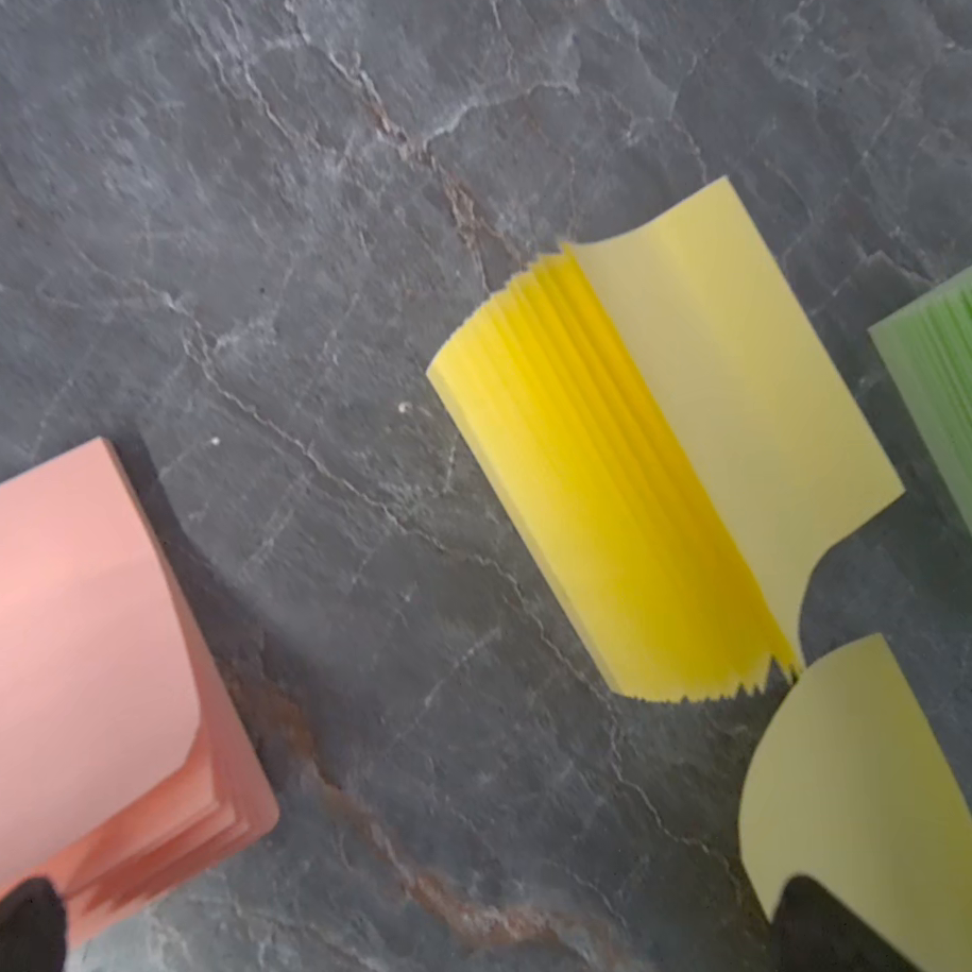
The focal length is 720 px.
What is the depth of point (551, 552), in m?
0.146
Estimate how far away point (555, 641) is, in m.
0.155
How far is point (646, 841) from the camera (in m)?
0.155
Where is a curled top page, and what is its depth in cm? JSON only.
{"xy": [655, 414], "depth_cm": 12.0}
